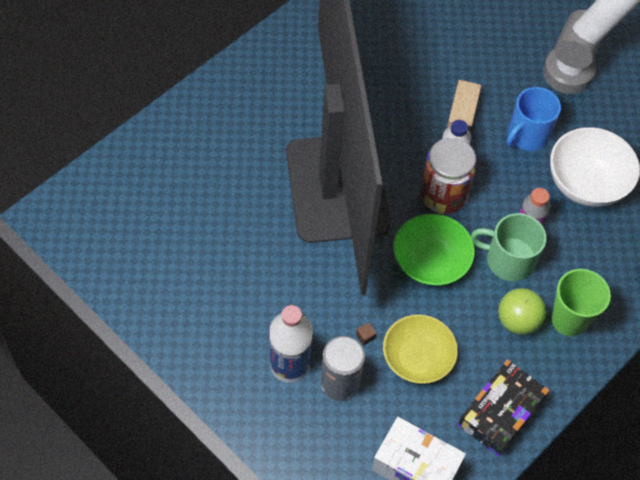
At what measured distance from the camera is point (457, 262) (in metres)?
2.071

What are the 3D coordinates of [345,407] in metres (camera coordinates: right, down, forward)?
(0.042, 0.277, 1.943)

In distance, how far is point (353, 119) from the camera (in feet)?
5.908

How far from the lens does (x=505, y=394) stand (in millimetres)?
1917

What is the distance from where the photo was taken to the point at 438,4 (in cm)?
237.1

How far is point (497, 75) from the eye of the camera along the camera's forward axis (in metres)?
2.289

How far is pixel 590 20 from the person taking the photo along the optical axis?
211.8 centimetres

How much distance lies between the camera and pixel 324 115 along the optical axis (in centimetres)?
196.2

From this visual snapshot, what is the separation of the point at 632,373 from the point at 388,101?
0.918 m

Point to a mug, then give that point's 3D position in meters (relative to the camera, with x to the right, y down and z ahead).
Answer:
(537,111), at (0.411, -0.243, 2.223)

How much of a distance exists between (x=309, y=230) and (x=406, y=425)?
0.418m

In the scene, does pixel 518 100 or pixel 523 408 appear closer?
pixel 523 408

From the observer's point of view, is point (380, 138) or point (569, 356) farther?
point (380, 138)

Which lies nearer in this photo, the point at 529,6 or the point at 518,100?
the point at 518,100

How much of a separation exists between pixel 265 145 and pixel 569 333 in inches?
25.68

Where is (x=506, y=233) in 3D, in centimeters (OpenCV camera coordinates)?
(33.2, -1.2, 208.9)

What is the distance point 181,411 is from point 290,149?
708 millimetres

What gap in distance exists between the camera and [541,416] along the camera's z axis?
1.947 m
